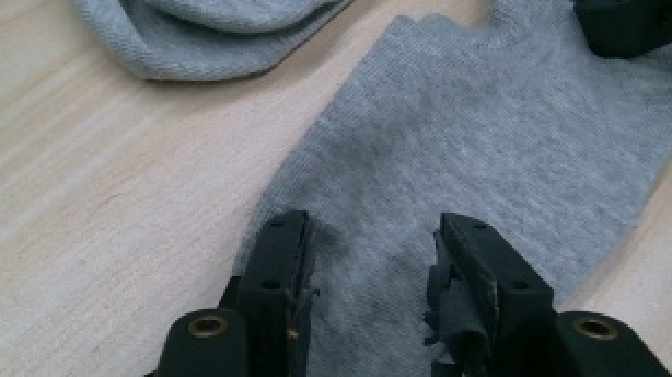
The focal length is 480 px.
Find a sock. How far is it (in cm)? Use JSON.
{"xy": [487, 126], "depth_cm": 12.5}
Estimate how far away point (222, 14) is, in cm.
12.8
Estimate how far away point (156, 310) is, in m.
0.11
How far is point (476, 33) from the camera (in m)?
0.14
